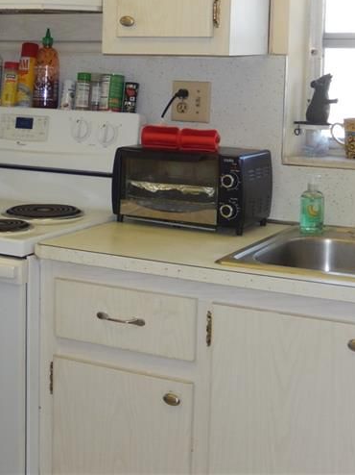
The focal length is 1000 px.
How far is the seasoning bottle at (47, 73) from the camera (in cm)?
294.5
